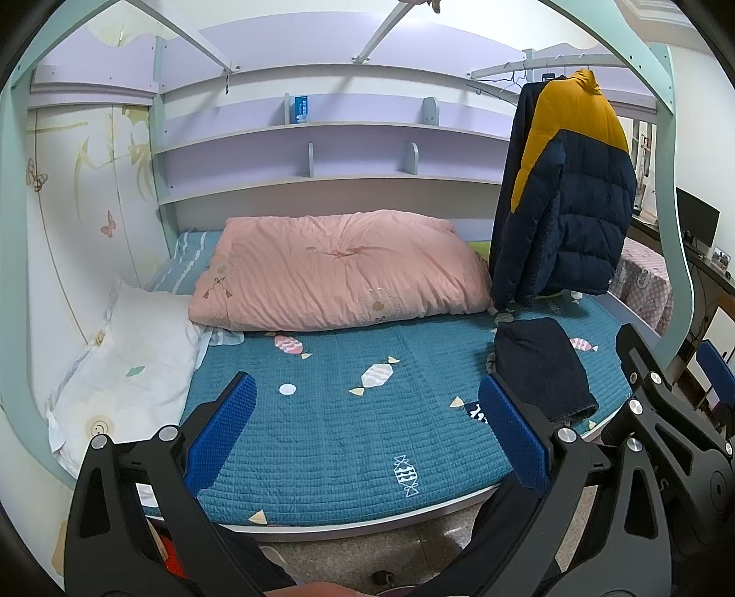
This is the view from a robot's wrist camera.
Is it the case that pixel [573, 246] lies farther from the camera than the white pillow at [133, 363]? yes
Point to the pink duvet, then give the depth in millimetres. [340, 271], 816 mm
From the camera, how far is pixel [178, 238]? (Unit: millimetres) roughly 1162 mm
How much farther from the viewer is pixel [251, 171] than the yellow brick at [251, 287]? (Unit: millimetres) no yellow brick in view
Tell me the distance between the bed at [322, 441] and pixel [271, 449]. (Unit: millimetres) roughly 116 mm
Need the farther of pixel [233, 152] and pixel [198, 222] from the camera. pixel [198, 222]
